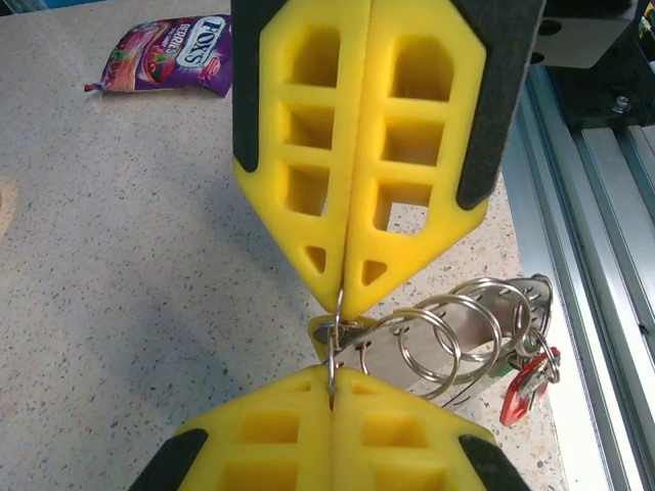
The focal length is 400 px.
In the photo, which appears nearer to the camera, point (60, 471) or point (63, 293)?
point (60, 471)

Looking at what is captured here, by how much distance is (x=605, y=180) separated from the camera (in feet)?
0.911

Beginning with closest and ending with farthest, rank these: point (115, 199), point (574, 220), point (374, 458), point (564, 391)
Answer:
point (374, 458), point (564, 391), point (574, 220), point (115, 199)

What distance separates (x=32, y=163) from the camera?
404 mm

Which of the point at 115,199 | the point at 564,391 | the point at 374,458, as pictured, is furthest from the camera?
the point at 115,199

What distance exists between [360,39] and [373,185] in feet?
0.081

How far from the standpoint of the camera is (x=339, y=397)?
0.075 meters

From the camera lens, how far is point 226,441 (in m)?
0.062

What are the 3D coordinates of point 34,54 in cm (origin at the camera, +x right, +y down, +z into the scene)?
(-39.7, -25.8, 53.4)

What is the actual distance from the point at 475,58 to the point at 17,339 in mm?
354

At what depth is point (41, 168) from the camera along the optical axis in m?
0.396

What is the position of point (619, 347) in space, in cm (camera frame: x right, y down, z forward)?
(16.4, 5.8, 22.2)

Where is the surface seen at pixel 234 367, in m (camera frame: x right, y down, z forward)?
(-0.058, 0.078, 0.251)

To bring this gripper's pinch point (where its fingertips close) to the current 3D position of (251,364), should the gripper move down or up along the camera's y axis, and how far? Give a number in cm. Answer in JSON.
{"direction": "down", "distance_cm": 4.1}

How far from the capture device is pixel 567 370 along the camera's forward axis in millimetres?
219

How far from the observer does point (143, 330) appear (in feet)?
0.907

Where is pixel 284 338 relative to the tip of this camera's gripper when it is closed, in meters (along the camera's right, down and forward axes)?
(-0.029, 0.026, 0.163)

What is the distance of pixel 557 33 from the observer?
0.097 m

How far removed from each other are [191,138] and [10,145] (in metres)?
0.218

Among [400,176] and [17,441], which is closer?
[400,176]

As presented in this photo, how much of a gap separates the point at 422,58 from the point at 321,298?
50mm

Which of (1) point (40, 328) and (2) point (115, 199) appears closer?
(1) point (40, 328)

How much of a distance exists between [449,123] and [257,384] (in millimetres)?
215

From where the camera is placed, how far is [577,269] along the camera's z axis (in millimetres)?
252

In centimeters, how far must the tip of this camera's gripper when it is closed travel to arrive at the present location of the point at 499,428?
15.8

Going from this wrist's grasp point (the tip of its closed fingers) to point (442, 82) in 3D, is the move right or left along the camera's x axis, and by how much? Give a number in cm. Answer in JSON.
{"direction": "right", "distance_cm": 2.0}

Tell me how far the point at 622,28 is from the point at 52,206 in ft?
1.383
